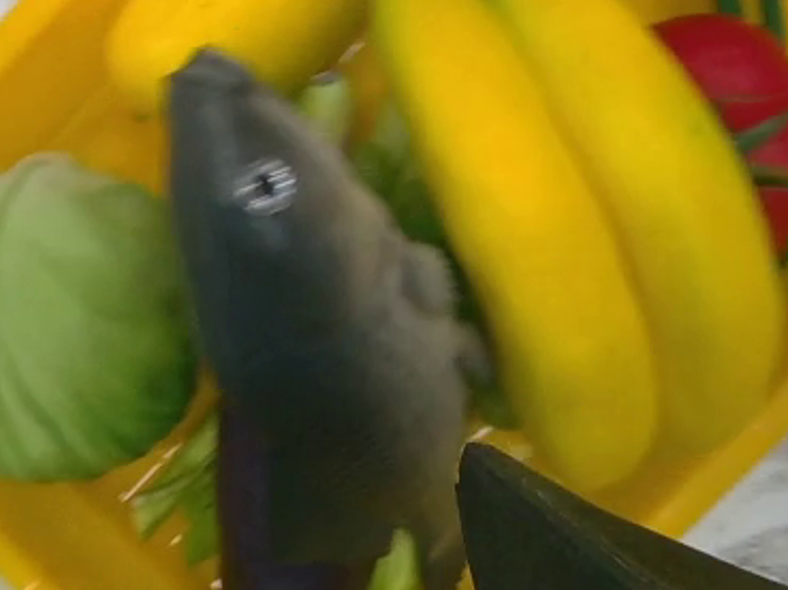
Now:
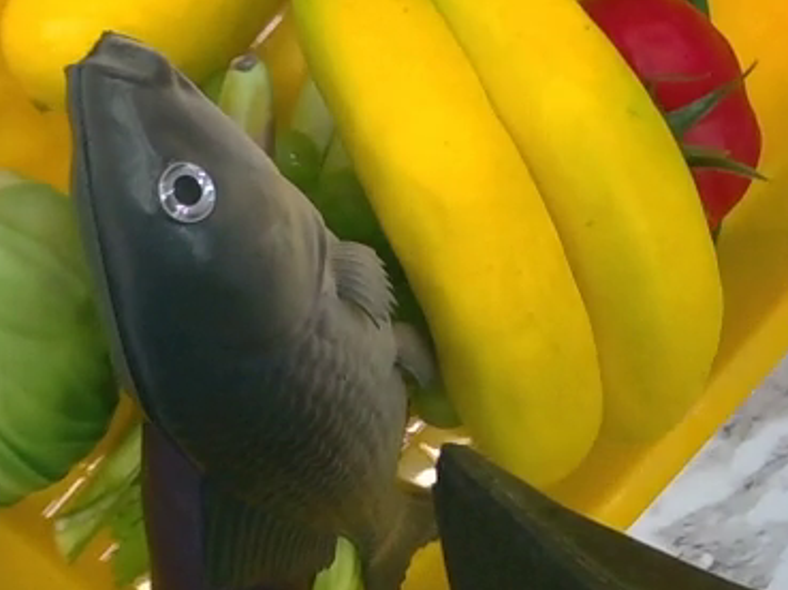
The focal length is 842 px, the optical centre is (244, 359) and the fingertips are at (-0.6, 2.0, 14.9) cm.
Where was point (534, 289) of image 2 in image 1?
[590, 295]
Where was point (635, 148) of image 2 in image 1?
[695, 164]
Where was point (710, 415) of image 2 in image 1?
[768, 429]
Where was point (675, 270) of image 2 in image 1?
[733, 281]
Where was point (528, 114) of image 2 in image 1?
[592, 130]
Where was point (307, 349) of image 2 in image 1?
[367, 338]
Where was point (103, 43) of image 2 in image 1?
[198, 57]
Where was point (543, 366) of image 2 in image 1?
[596, 369]
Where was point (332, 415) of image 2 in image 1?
[390, 403]
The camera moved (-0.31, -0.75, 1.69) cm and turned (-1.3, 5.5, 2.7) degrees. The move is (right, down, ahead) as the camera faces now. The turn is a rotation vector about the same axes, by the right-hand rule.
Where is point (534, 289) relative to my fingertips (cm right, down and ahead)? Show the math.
In image 1: (590, 295)
Lens distortion: small
Without the rotation = (590, 295) rotated by (1.3, -5.5, -2.7) degrees = (496, 264)
Shift in x = 496 - 534 = -38 px
Pixels from centre = 496 - 244 = 252 px
Depth = (focal length * move right - pixels from centre * move ahead) / shift = (842 * (-0.31) - 252 * 1.69) / (-38) = (-261.02 - 425.88) / (-38) = -686.9 / (-38) = 18.1 cm
Right of the camera = (x - centre x) * depth / focal length = (534 - 244) * 18.1 / 842 = 6.2 cm
Down from the camera = (y - centre y) * depth / focal length = (289 - 359) * 18.1 / 842 = -1.5 cm
From the fingertips = (right, down, depth) - fingertips = (6.2, -1.5, 18.1) - (-0.6, 2.0, 14.9) = (6.8, -3.5, 3.2) cm
Between the fingers? no
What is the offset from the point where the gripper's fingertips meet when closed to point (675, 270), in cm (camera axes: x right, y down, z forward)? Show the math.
In image 1: (733, 281)
Lens distortion: small
Without the rotation = (733, 281) rotated by (1.3, -5.5, -2.7) degrees = (627, 246)
Shift in x = 627 - 675 = -48 px
Pixels from centre = 627 - 244 = 383 px
Depth = (focal length * move right - pixels from centre * move ahead) / shift = (842 * (-0.31) - 383 * 1.69) / (-48) = (-261.02 - 647.27) / (-48) = -908.29 / (-48) = 18.9 cm
Right of the camera = (x - centre x) * depth / focal length = (675 - 244) * 18.9 / 842 = 9.7 cm
Down from the camera = (y - centre y) * depth / focal length = (270 - 359) * 18.9 / 842 = -2.0 cm
From the fingertips = (right, down, depth) - fingertips = (9.7, -2.0, 18.9) - (-0.6, 2.0, 14.9) = (10.3, -4.0, 4.0) cm
Between the fingers? no
